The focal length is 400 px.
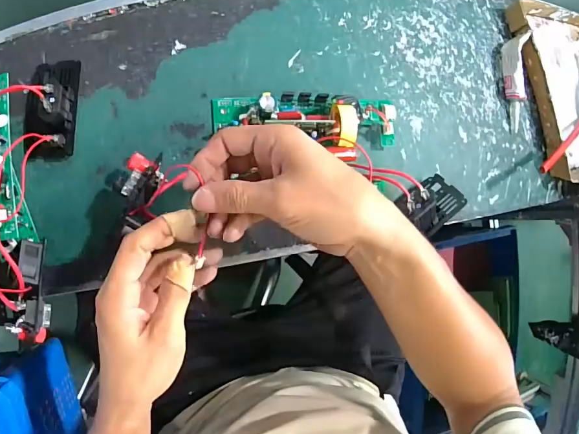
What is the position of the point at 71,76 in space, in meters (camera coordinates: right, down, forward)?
(-0.193, -0.137, 0.315)

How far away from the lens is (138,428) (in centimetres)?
24.1

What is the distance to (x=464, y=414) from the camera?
307 millimetres

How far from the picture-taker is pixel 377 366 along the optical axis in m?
0.494

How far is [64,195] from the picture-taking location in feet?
1.042

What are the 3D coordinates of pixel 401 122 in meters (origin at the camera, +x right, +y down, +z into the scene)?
(0.118, -0.095, 0.389)

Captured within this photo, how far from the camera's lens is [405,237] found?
0.251 m

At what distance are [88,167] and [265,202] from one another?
0.619 feet

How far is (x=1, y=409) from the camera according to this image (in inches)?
12.27

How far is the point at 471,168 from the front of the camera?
0.412 m

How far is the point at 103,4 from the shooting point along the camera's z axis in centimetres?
33.3

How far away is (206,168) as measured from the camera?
0.853 feet

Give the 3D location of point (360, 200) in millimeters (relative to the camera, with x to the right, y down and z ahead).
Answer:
(44, -11, 240)
